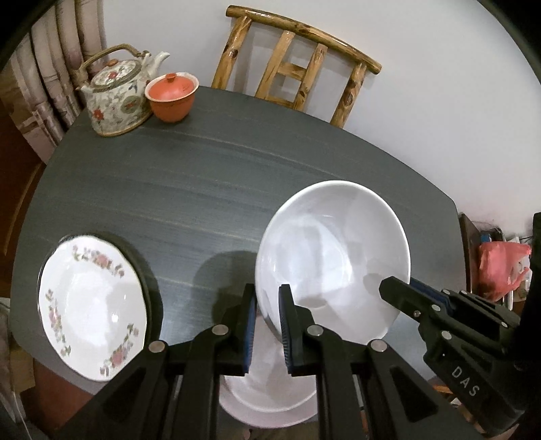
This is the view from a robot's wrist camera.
hey which is further back, pixel (386, 192) or pixel (419, 155)
pixel (419, 155)
Pixel (361, 263) or pixel (383, 224): which one is farther away from the camera?
pixel (361, 263)
In this photo, does pixel (346, 264) lie less than 10 inches from the point the shot was taken from?
yes
Can you tell me whether pixel (336, 212) or pixel (118, 87) is closer to the camera?
pixel (336, 212)
Find the distance between pixel (419, 155) and pixel (383, 224).
27.9 inches
